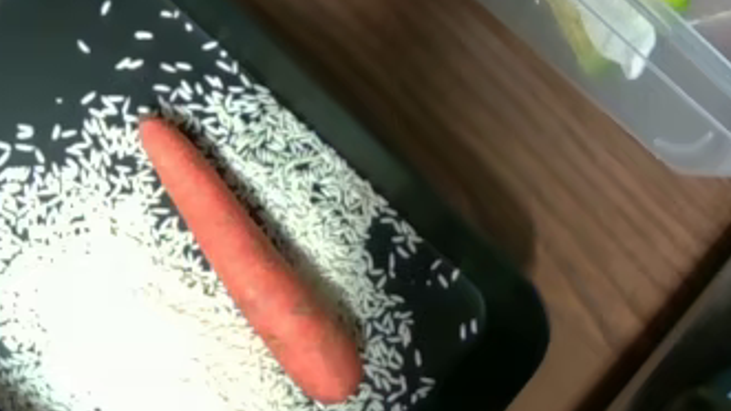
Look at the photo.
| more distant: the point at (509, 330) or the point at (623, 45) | point at (509, 330) |
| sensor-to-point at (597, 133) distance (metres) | 0.343 |
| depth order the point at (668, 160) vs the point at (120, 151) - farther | point at (668, 160) |
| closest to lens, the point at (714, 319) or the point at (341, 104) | point at (341, 104) |
